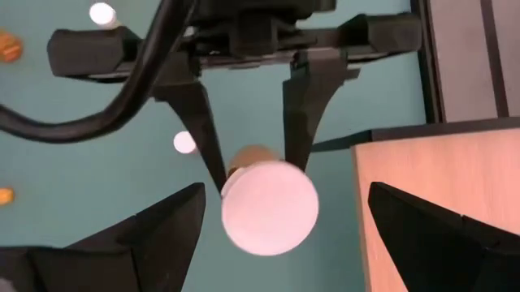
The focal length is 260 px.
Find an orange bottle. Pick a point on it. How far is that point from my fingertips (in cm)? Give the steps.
Where the fingertips would meet: pixel (286, 191), depth ≈ 10.9 cm
Orange bottle: pixel (11, 47), depth ≈ 33.9 cm
Forward = object depth − fingertip depth = 33.9 − 10.9 = 23.0 cm
Right of the fingertips ≈ -33.5 cm
Down from the fingertips ≈ -14.8 cm
Total distance = √(forward² + right² + down²) = √(23.0² + (-33.5)² + (-14.8)²) = 43.2 cm
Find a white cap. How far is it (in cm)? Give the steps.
Location: (270, 195)
Edges: (222, 208), (318, 208)
Size in pixels = 318 − 222 = 96 px
Physical size ≈ 4.4 cm
Depth = focal length × physical size / size in pixels = 260 × 4.4 / 96 = 11.9 cm
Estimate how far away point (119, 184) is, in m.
0.36
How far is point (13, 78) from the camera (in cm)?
34.6
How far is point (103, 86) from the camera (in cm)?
36.1
